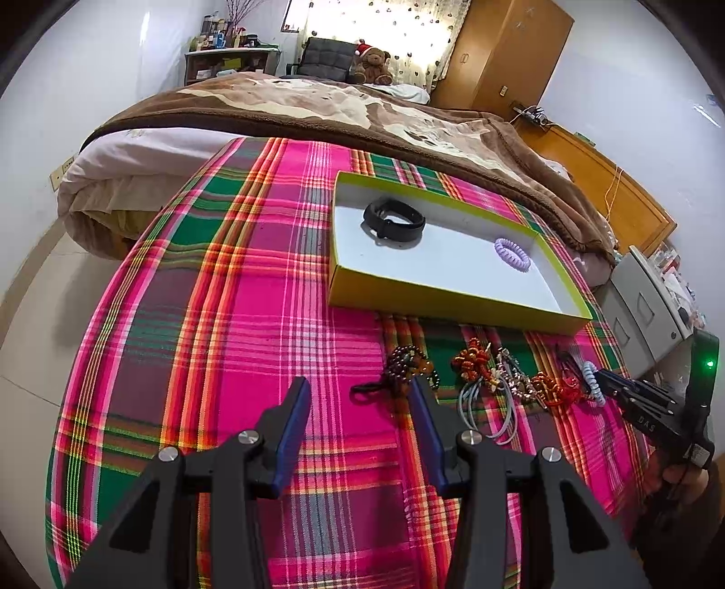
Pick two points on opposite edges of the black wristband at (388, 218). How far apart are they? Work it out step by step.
True size: about 5.6 cm
Endpoints: (364, 210), (422, 231)
Size in pixels = sqrt((422 - 364)^2 + (231 - 210)^2) = 62 px
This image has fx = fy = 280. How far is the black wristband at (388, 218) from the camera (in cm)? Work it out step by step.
Depth = focal length * true size / size in pixels = 280 * 5.6 / 62 = 25.3 cm
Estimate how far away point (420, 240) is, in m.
0.261
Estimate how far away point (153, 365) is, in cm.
12.4
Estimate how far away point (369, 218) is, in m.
0.241
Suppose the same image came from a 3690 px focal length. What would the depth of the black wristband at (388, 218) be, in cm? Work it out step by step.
Depth = focal length * true size / size in pixels = 3690 * 5.6 / 62 = 333.3 cm
